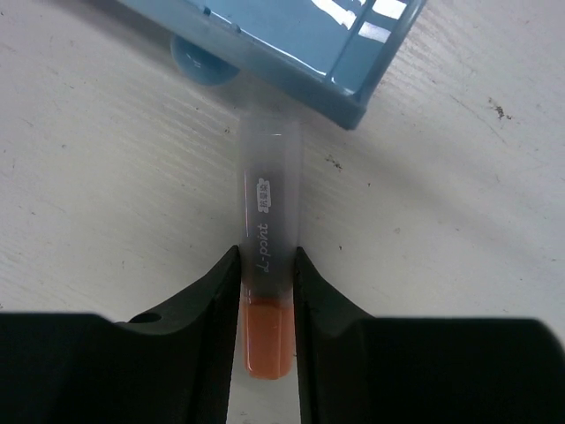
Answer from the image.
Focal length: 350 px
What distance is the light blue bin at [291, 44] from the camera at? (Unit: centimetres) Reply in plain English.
Maybe 11.6 cm.
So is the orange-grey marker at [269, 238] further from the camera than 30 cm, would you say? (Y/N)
N
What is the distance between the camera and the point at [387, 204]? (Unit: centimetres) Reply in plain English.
Depth: 13.8 cm.
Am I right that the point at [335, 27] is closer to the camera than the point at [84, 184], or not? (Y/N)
Y
